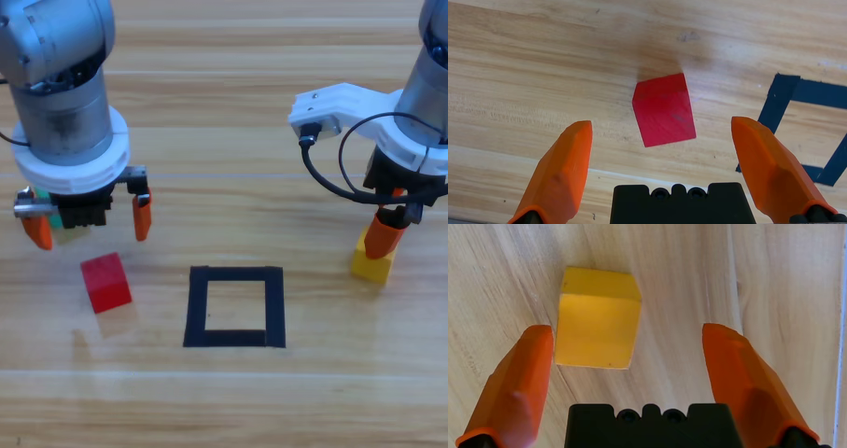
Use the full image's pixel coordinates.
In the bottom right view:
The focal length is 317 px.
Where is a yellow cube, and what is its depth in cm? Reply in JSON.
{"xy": [598, 318], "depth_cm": 15.2}
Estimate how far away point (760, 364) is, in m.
0.117
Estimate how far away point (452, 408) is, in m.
0.215
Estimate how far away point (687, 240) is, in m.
0.176
